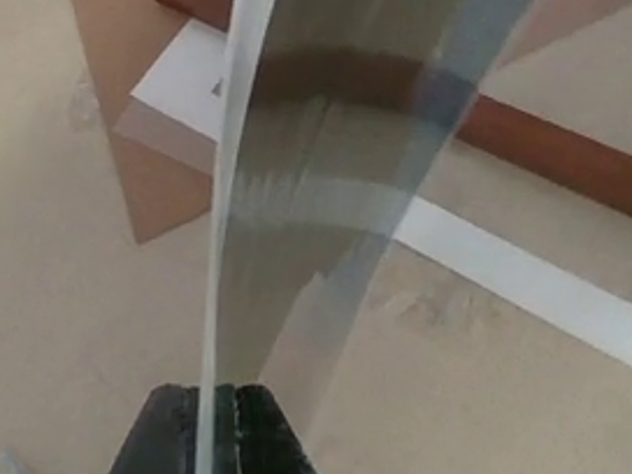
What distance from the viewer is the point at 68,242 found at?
0.518 meters

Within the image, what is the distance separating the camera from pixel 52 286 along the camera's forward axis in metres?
0.509

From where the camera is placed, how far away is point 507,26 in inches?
19.01

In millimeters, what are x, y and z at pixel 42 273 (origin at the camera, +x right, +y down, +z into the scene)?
(-157, 21, 515)

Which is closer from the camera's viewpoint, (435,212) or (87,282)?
(435,212)

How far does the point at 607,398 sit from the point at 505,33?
0.624 feet

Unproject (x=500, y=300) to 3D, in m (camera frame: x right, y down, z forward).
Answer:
(0.083, 0.028, 0.433)

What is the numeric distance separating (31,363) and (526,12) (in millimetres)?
326

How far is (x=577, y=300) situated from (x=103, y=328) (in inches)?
9.38

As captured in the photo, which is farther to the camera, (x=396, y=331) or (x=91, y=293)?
(x=91, y=293)

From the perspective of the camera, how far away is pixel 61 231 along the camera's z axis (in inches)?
20.58

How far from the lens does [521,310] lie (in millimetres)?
429

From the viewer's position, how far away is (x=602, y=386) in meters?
0.406

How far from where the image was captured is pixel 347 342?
0.445 m

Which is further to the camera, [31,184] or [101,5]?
[101,5]

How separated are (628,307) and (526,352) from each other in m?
0.047

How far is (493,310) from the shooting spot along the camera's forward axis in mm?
432
